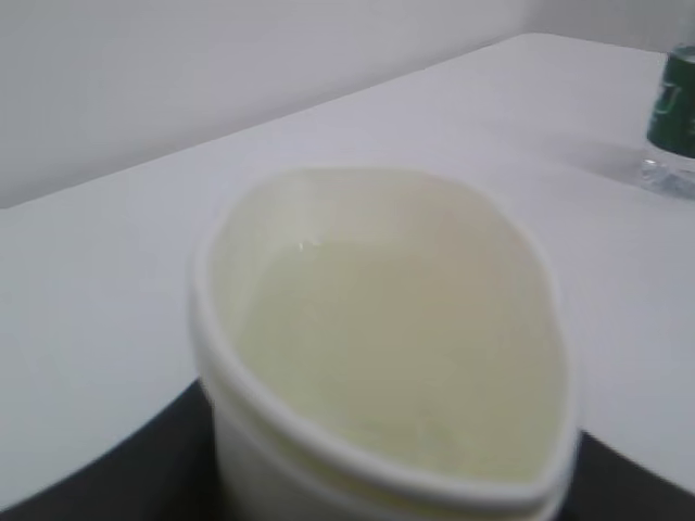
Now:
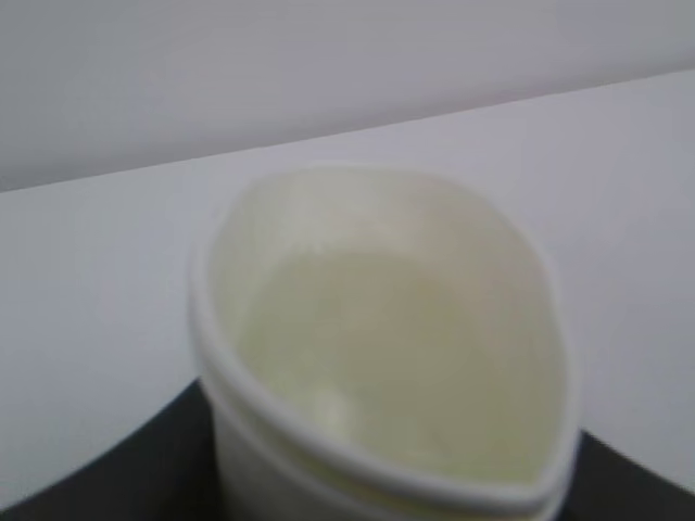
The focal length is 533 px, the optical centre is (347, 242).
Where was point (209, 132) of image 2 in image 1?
out of view
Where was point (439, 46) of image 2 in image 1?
[123, 102]
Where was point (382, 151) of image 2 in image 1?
[75, 221]
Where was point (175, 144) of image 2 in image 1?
out of view
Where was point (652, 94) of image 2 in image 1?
[334, 122]
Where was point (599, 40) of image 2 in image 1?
[284, 78]
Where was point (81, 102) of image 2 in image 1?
out of view
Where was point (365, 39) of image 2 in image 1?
[34, 107]
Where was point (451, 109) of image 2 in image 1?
[156, 157]
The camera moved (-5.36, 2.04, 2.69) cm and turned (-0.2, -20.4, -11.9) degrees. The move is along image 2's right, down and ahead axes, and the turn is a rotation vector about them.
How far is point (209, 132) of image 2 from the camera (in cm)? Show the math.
Match in image 1: out of view, so can't triangulate
Depth ≈ 32.5 cm
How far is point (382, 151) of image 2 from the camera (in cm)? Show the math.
Match in image 1: (75, 221)
Lens distortion: small
Corrected for the turn = (75, 221) rotated by (0.2, 20.4, 11.9) degrees = (293, 190)
Disparity in x = 293 - 382 = -89 px
Pixels from centre = 293 - 347 = -54 px
Depth = (focal length * move right - pixels from centre * move ahead) / disparity = (533 * (-5.36) - (-54) * 2.69) / (-89) = (-2856.88 - (-145.26)) / (-89) = -2711.62 / (-89) = 30.5 cm
